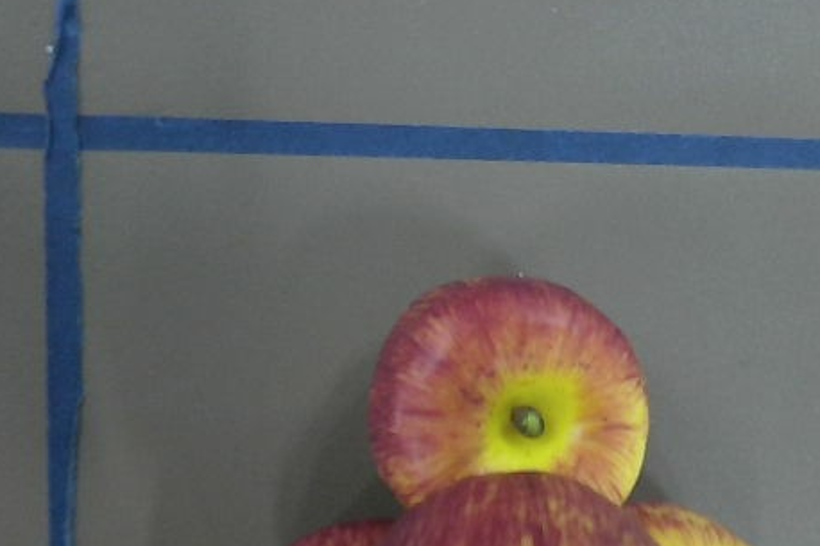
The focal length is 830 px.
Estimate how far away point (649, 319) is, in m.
0.25
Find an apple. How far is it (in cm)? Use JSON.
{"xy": [503, 375], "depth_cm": 19.0}
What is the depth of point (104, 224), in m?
0.23
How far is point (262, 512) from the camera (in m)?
0.23
